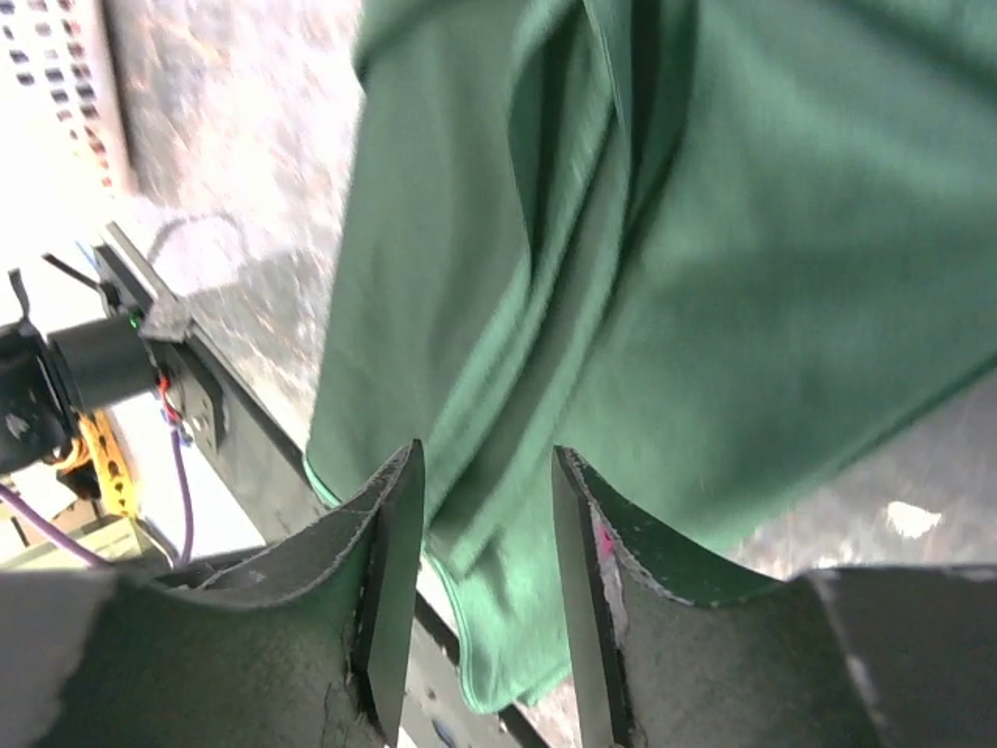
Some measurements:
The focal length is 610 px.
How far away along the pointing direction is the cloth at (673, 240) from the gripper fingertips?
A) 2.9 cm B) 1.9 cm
A
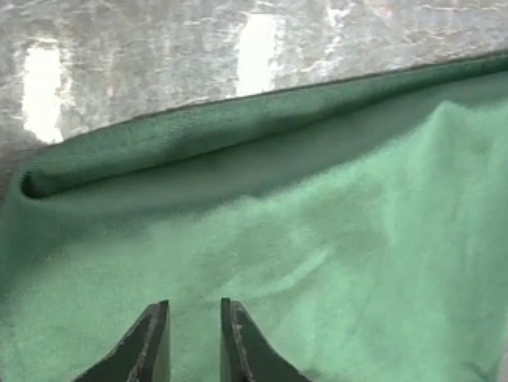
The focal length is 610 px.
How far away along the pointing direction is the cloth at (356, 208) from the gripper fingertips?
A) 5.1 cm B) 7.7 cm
B
